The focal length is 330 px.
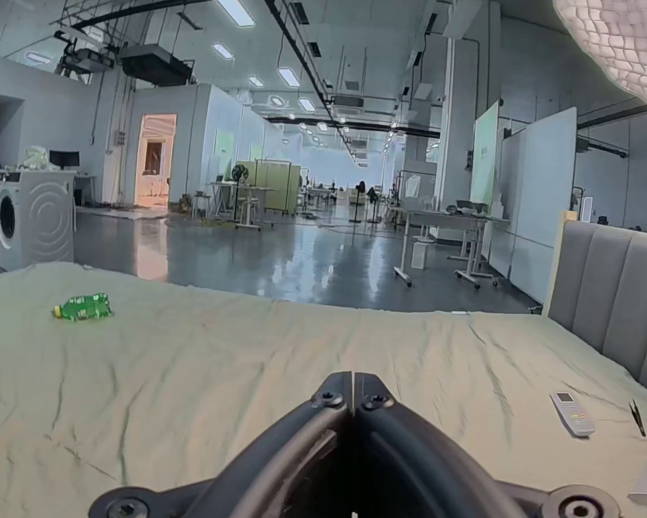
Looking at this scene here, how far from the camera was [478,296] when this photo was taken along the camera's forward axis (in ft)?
9.477

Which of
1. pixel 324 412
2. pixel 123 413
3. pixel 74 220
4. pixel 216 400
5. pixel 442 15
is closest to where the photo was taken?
pixel 324 412

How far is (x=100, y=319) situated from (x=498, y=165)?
4270 millimetres

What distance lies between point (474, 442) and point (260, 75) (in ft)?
28.055

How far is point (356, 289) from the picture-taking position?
9.677ft

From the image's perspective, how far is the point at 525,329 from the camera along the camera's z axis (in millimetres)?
876

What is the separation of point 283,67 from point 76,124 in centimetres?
500.5

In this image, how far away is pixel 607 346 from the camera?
641mm

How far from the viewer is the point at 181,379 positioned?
0.559 meters

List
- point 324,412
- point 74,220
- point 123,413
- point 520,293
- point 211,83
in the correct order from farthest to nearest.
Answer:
point 211,83, point 520,293, point 74,220, point 123,413, point 324,412

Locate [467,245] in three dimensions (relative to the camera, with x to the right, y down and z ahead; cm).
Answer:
(227.4, -19.2, 487.2)

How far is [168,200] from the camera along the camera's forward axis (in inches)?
271.66

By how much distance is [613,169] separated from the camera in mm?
6246

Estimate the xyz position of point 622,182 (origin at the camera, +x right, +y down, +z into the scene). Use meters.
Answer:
(8.040, -1.943, 6.206)

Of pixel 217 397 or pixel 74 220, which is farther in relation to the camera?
pixel 74 220

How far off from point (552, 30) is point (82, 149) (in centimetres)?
1063.1

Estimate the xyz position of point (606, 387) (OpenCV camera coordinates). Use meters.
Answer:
(0.617, 0.304, 0.515)

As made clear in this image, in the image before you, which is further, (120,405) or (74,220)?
(74,220)

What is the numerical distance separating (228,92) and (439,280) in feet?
22.438

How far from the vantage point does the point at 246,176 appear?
635.8 cm

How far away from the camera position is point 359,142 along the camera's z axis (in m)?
7.016

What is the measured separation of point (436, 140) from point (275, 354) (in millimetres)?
7135

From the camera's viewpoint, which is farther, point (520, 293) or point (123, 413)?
point (520, 293)
